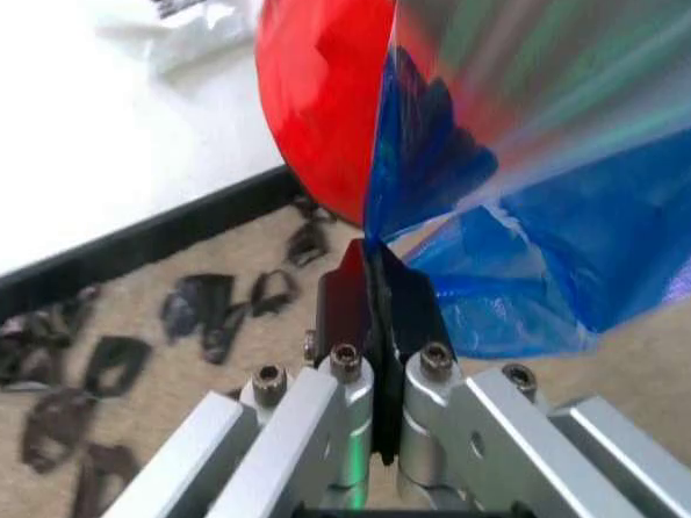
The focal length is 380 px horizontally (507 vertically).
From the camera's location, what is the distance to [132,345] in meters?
0.415

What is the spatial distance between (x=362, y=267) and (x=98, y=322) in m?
0.423

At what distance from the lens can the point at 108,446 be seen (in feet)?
1.169

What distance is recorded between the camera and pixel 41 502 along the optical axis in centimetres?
32.7

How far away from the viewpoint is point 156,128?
400 millimetres

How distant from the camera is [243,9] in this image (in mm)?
372

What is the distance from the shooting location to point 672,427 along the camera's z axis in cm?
39.9

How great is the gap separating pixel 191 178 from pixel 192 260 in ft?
0.271

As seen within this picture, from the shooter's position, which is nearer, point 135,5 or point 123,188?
point 135,5

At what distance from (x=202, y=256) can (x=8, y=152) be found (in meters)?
0.209

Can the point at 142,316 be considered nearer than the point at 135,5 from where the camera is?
No

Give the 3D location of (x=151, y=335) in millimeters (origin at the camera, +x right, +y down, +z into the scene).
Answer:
(-223, 66, 424)

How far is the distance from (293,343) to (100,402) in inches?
8.06

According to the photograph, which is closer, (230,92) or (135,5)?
(135,5)

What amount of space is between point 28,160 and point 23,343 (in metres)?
0.161

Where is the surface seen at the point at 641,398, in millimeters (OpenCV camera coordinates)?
(324, 115, 416)

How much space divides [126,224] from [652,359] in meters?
0.629

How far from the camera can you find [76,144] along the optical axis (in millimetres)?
367

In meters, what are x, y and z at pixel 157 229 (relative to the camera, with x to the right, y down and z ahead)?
(-0.233, -0.027, 0.459)

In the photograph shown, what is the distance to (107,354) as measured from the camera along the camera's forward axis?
16.00 inches

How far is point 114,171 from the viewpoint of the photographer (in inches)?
15.72
